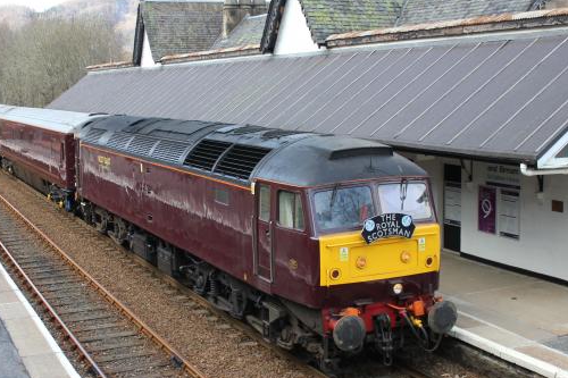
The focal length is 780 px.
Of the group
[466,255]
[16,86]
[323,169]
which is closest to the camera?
[323,169]

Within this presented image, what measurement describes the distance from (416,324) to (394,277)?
694mm

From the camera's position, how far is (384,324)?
10.3 m

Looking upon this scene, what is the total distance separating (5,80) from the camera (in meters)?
77.2

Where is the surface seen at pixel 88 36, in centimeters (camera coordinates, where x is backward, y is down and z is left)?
(-6557, -1285, 1655)

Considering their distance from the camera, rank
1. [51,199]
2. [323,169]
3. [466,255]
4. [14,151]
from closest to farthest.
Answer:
1. [323,169]
2. [466,255]
3. [51,199]
4. [14,151]

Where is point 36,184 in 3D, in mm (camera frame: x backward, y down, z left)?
(-29372, -173, 9398)

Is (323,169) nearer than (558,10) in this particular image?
Yes

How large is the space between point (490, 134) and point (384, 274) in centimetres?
342

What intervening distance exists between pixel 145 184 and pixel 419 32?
670 centimetres

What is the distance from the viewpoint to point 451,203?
1648cm

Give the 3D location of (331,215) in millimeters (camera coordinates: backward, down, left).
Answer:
(-10049, 337, -605)

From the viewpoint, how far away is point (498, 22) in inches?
579

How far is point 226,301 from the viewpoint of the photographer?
517 inches

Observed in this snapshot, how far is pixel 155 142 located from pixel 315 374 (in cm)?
701

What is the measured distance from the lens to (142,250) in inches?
678

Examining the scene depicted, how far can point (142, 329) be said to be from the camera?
12.9 meters

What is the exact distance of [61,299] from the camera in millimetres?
14957

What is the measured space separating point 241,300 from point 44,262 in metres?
7.49

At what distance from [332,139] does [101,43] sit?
58241 mm

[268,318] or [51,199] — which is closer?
[268,318]

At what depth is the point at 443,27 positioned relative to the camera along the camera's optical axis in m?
16.2
